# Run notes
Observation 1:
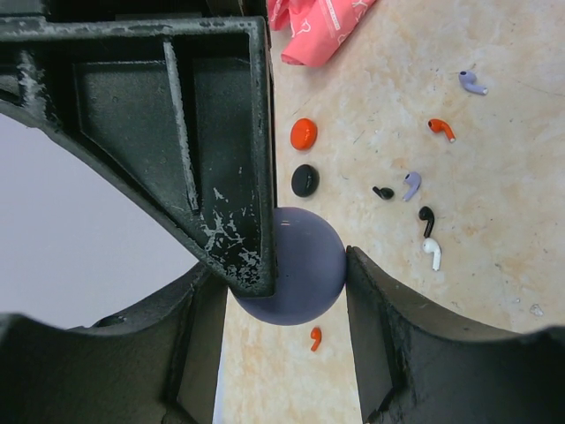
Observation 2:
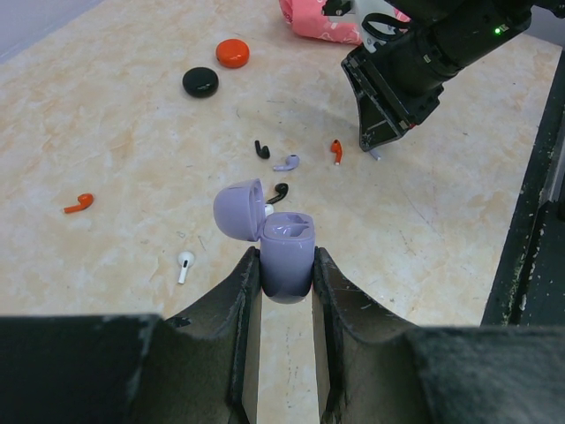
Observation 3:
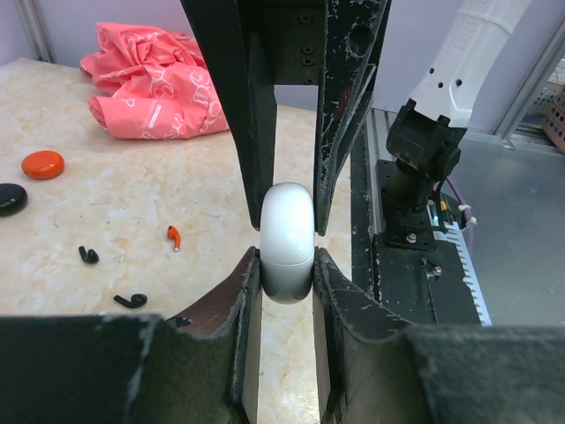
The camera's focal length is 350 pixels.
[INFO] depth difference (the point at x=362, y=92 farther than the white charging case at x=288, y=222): 2.2 centimeters
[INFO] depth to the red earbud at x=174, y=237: 41.3 centimeters
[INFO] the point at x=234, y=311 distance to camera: 8.2 centimeters
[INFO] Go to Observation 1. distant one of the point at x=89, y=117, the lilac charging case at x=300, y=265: the lilac charging case at x=300, y=265
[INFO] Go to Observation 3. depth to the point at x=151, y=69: 55.3 centimeters
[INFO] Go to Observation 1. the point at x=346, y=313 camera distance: 43.0 centimeters
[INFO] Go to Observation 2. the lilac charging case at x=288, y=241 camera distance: 11.8 centimeters
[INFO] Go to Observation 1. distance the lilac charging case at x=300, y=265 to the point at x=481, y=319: 25.6 centimeters
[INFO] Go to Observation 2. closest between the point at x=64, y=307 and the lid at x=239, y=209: the lid at x=239, y=209
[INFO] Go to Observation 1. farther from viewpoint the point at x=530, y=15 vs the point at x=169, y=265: the point at x=169, y=265
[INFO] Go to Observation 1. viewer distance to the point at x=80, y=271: 56.1 centimeters
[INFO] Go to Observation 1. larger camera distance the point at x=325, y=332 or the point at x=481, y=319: the point at x=325, y=332
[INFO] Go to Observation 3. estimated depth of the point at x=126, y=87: 56.9 centimeters
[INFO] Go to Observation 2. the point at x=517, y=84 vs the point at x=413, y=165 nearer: the point at x=413, y=165
